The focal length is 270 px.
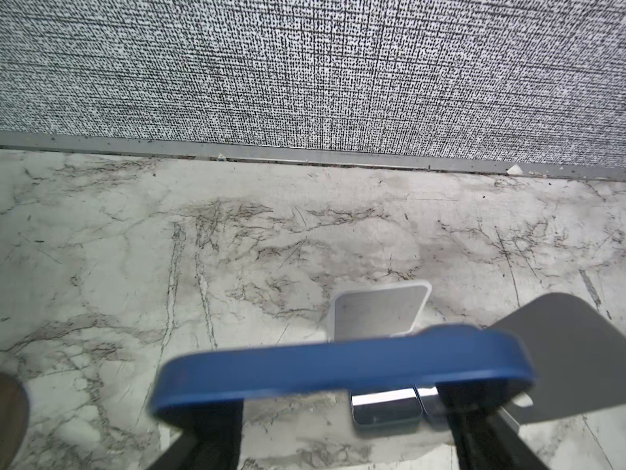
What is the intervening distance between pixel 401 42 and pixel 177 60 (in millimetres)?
239

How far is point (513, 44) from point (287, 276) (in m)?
0.328

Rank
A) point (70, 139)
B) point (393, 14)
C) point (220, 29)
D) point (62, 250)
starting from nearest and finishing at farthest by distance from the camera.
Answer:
point (393, 14)
point (220, 29)
point (62, 250)
point (70, 139)

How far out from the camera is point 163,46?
11.79 inches

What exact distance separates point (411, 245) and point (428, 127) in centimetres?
15.8

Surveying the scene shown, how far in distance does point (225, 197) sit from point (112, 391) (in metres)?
0.200

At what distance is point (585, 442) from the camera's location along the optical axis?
215 mm

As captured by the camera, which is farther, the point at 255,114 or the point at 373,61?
the point at 255,114

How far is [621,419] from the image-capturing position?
0.220 meters

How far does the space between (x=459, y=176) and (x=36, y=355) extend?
482 millimetres

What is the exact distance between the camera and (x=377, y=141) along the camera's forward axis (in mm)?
369

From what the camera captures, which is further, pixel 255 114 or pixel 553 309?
pixel 255 114

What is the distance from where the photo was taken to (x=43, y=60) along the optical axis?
326 mm

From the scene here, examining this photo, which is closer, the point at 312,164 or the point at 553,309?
the point at 553,309

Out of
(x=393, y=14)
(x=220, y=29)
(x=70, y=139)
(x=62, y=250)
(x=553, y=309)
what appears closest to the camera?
(x=553, y=309)

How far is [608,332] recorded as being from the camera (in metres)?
0.118

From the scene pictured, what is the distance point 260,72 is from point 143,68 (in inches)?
5.01

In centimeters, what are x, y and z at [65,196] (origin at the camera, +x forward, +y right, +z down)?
(33.6, -27.4, -4.0)

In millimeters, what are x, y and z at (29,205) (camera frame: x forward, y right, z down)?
(332, -305, -29)

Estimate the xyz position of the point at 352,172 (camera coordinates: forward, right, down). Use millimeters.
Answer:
(344, 54, -75)

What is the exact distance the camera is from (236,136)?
38.1 centimetres

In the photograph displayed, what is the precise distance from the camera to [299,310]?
27.5 cm

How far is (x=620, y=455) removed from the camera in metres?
0.209
